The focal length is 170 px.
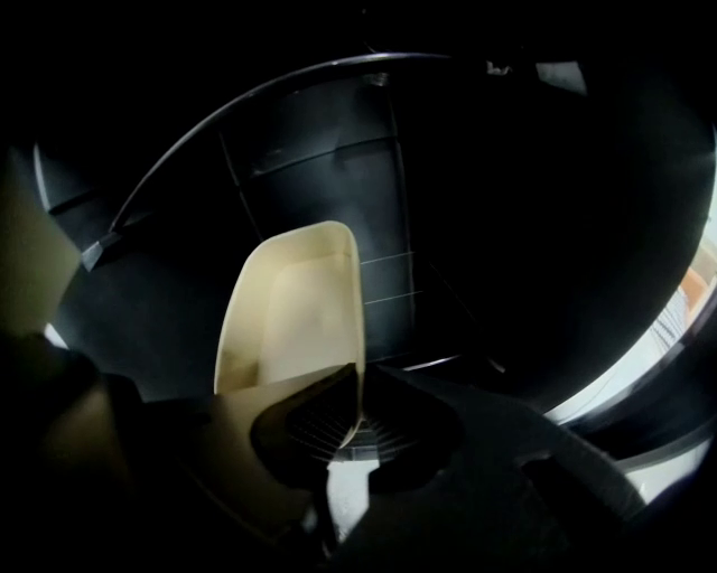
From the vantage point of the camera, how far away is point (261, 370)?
0.152m

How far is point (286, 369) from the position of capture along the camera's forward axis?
0.147m
